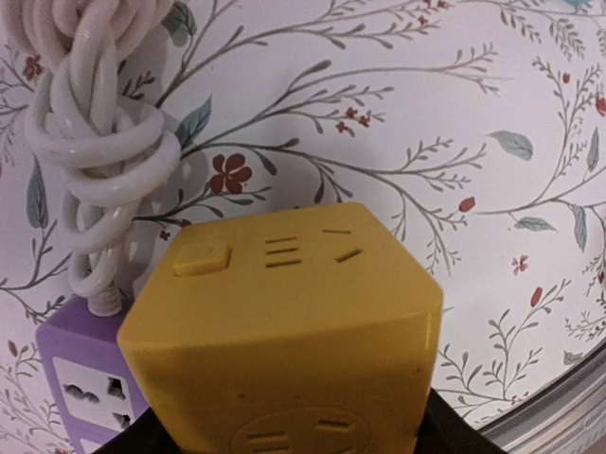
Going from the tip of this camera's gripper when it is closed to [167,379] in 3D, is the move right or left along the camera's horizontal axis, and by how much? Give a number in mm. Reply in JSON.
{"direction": "left", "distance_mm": 23}

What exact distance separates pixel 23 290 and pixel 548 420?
34.3 cm

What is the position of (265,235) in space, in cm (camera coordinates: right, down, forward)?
(-0.9, 0.4, 8.0)

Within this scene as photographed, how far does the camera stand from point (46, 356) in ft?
0.30

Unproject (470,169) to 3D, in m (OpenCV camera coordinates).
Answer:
(0.067, -0.021, 0.115)

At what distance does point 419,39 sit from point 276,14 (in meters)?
0.05

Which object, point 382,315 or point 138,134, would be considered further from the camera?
point 138,134

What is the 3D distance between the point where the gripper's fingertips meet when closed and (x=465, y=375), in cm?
9.9

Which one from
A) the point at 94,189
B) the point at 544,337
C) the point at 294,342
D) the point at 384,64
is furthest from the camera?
the point at 544,337

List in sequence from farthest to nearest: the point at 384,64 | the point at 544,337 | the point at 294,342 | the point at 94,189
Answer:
the point at 544,337 → the point at 384,64 → the point at 94,189 → the point at 294,342

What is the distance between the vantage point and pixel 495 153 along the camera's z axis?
0.373ft

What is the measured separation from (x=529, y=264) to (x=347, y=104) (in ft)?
0.37

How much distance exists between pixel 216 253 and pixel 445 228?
9.2 centimetres

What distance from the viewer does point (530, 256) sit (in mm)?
125

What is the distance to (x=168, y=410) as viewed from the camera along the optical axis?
0.05m

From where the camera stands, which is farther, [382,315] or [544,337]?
[544,337]

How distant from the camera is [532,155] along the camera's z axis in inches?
4.51

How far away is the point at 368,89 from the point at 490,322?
11.8cm

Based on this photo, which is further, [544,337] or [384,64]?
[544,337]

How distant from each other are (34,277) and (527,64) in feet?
0.80

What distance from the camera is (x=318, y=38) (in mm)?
101

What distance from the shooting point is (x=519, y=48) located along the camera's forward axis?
0.10 meters

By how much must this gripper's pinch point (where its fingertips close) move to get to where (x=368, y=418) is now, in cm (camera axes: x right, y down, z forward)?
(1.3, -1.5, -4.0)

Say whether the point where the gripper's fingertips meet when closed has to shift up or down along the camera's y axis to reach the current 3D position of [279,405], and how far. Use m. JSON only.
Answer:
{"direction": "up", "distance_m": 0.021}

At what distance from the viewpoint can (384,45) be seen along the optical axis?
10.3cm

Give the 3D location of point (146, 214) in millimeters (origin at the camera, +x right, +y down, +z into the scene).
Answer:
(-58, -3, 112)

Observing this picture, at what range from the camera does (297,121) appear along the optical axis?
108 mm
